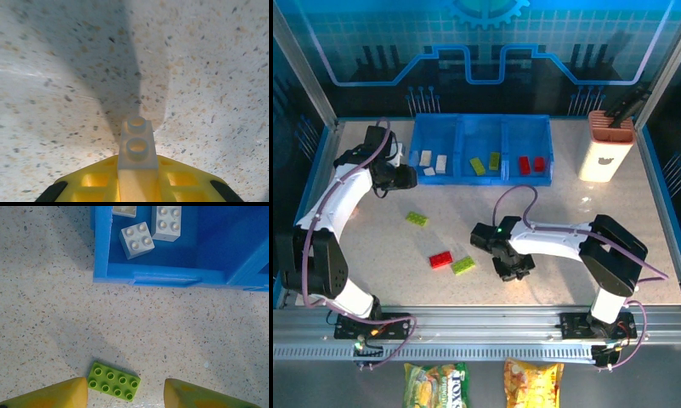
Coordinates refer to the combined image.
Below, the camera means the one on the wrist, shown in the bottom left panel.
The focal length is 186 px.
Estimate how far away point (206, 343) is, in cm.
25.9
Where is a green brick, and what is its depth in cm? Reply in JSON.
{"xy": [115, 381], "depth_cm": 22.7}
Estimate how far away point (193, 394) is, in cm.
7.1
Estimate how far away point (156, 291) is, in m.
0.244
